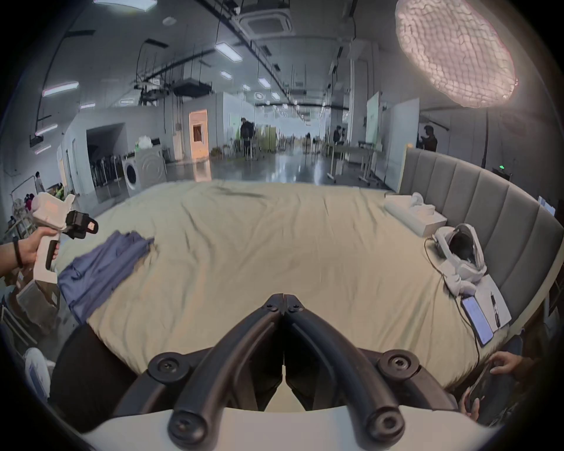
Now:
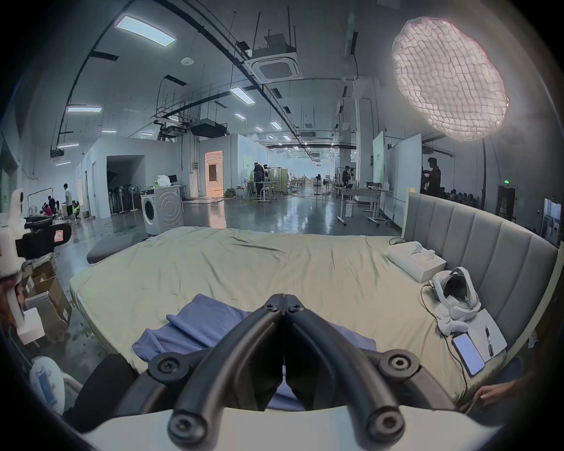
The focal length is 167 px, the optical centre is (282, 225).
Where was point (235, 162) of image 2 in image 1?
[220, 121]
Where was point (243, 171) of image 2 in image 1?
[229, 129]
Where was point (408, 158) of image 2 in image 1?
[404, 121]
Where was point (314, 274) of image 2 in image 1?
[305, 220]
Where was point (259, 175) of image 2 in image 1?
[246, 132]
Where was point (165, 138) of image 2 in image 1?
[146, 103]
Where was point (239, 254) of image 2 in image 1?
[221, 201]
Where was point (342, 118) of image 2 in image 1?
[335, 78]
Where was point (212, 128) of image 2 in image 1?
[196, 88]
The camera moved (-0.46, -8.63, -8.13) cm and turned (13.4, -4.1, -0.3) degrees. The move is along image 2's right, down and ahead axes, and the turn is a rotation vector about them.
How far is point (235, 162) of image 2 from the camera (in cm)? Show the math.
In image 1: (220, 121)
Lens distortion: too large to triangulate
Depth by eye ≈ 692.9 cm
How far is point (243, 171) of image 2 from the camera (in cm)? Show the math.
In image 1: (229, 129)
Lens distortion: too large to triangulate
Depth by eye ≈ 721.2 cm
